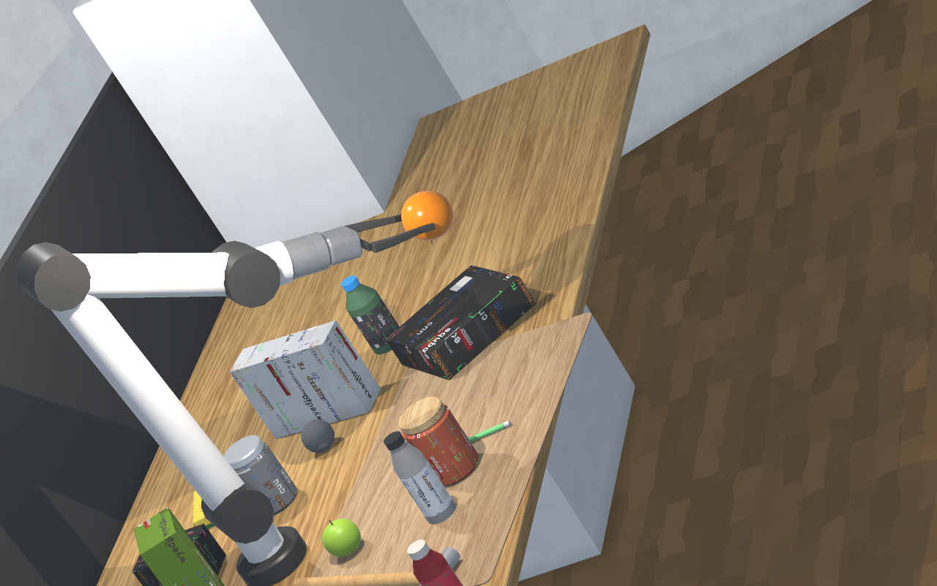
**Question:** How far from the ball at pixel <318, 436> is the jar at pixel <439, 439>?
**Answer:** 1.3 feet

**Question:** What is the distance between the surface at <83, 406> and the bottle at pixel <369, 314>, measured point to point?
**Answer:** 1.7 feet

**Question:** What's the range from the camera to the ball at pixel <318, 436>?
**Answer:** 14.4 feet

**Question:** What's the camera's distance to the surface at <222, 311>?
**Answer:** 16.8 feet

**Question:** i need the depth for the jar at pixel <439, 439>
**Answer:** 13.3 feet

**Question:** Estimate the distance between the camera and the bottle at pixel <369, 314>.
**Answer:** 15.0 feet

